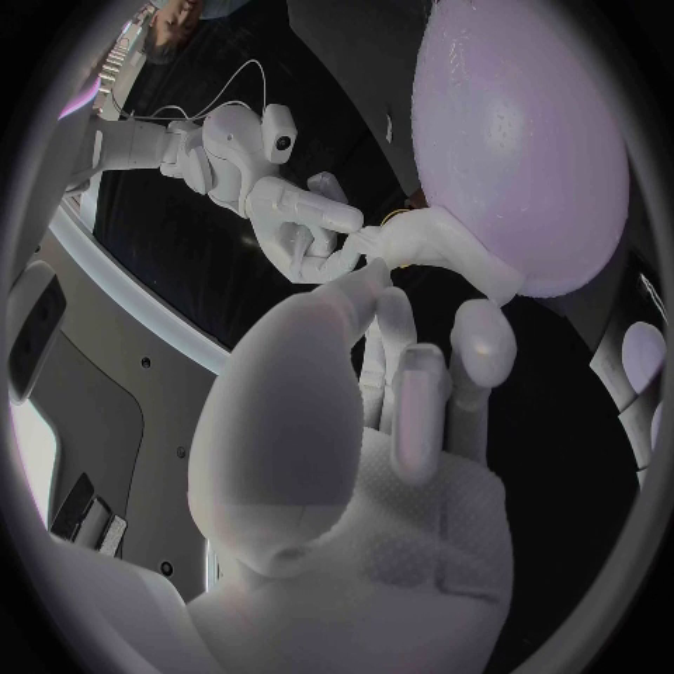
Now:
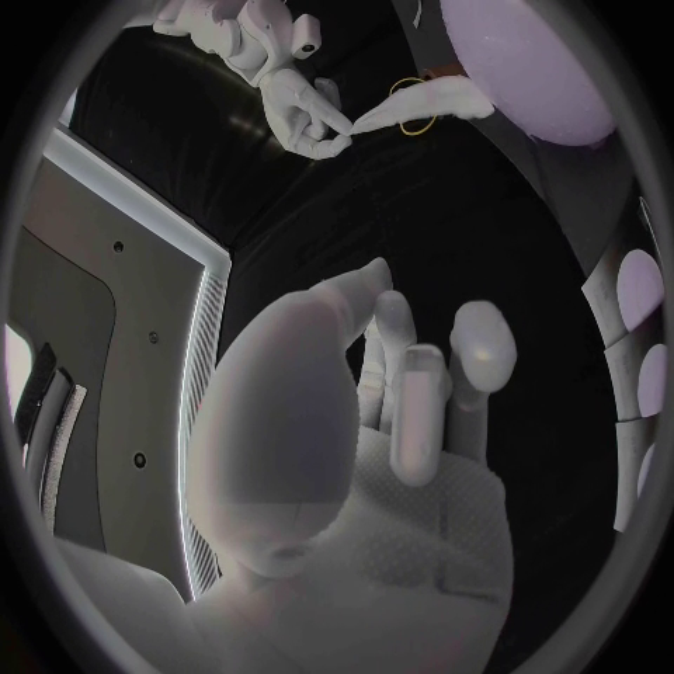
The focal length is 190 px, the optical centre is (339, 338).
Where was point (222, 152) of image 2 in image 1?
[238, 277]
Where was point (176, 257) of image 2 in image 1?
[200, 374]
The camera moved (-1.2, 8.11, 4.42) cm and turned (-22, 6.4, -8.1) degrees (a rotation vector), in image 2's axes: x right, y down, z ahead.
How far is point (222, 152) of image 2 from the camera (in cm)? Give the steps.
In image 1: (238, 277)
Lens distortion: too large to triangulate
Estimated depth ≈ 85.0 cm
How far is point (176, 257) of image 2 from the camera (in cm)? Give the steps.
In image 1: (200, 374)
Lens distortion: too large to triangulate
Estimated depth ≈ 105.4 cm
